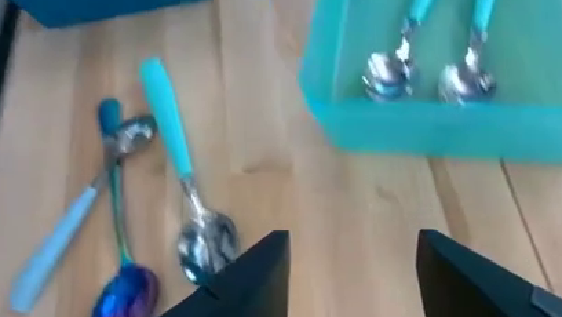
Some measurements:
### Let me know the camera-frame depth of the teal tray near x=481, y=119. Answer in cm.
It's roughly 23.1 cm from the lens.

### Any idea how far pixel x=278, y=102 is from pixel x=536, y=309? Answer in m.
Best guess: 0.276 m.

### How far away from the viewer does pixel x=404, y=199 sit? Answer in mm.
Estimated at 274 mm.

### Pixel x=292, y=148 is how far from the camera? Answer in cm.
The depth is 30.9 cm.

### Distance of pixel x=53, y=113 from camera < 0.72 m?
yes

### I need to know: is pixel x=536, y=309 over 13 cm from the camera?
no

